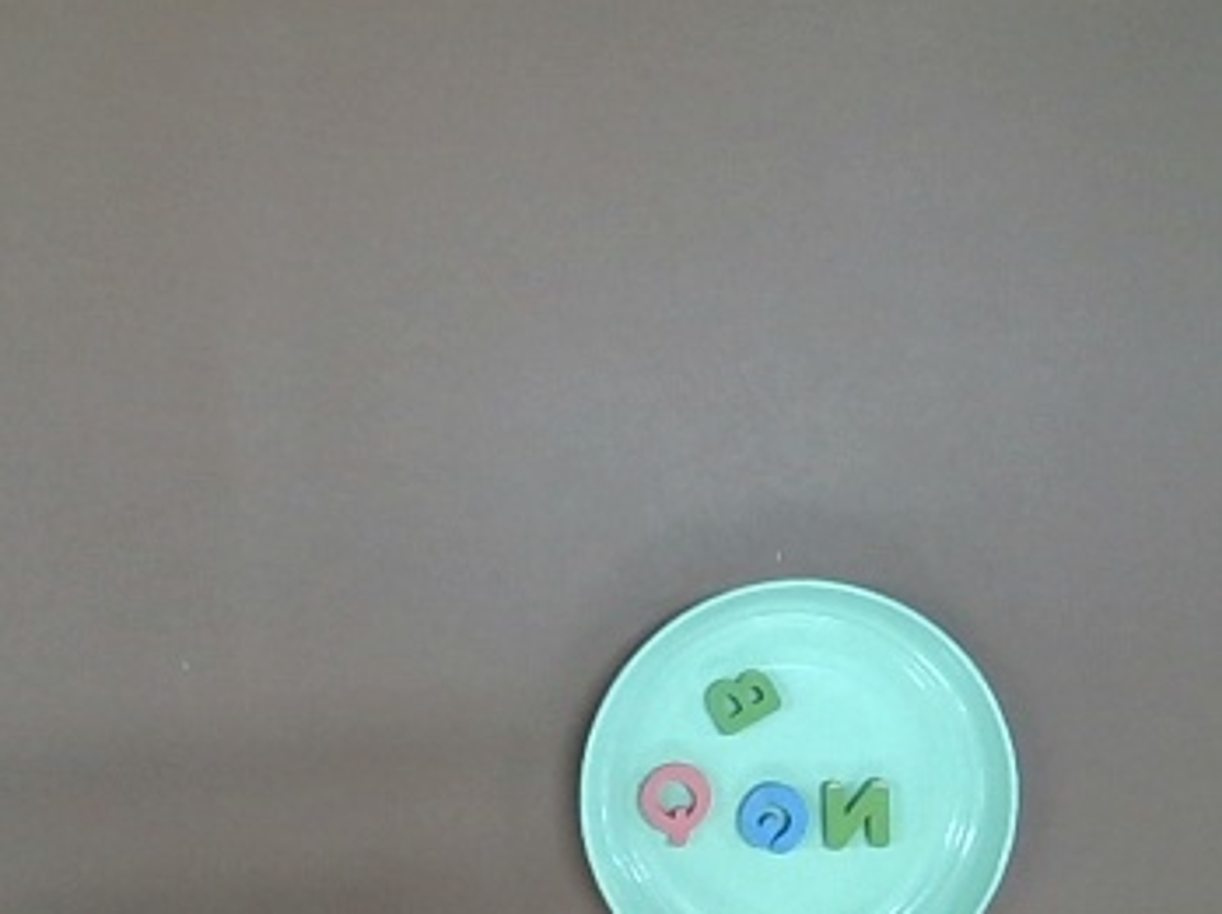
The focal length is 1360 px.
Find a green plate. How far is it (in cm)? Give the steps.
Location: (919, 705)
Edges: (579, 796), (1017, 796)
Span in the image = 1017 − 579 = 438 px
Physical span ≈ 19.8 cm
Depth = focal length × physical span / span in the image = 1360 × 19.8 / 438 = 61.5 cm
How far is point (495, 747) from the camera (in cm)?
63.9
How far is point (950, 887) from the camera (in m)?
0.620
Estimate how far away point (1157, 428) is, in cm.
62.7
